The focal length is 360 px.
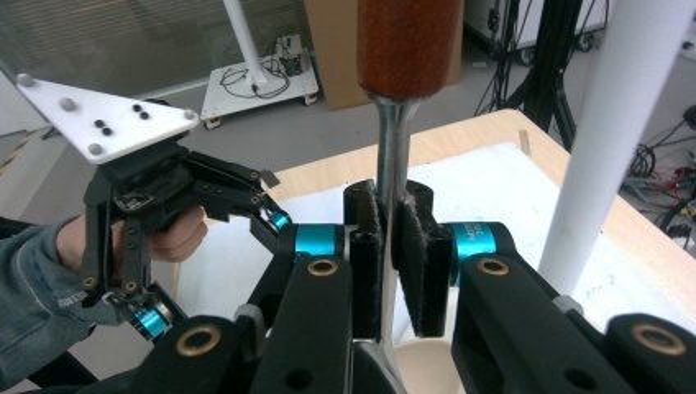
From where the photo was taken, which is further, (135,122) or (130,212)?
(130,212)

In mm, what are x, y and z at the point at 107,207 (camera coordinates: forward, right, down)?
(222, -151, 7)

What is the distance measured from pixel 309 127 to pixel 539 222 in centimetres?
153.7

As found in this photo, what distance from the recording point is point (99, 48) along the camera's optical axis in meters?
2.21

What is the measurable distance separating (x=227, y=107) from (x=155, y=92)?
0.83 meters

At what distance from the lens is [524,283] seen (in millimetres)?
64

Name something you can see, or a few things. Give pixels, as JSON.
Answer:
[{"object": "red-brown wooden handle", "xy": [406, 45]}]

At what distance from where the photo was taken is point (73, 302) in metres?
0.30

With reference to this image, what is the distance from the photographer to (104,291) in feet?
0.68

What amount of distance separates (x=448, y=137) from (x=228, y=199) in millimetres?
445

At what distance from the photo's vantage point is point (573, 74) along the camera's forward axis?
1.87 m

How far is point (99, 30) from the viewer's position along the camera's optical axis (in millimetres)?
2145

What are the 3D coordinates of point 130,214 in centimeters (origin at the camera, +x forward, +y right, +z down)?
(23.1, -14.2, 1.2)

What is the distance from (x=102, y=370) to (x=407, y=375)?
1271mm

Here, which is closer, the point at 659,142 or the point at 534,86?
the point at 534,86

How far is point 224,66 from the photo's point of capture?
2.45 m

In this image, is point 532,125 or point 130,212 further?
point 532,125

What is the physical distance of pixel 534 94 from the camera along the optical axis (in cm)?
131.1
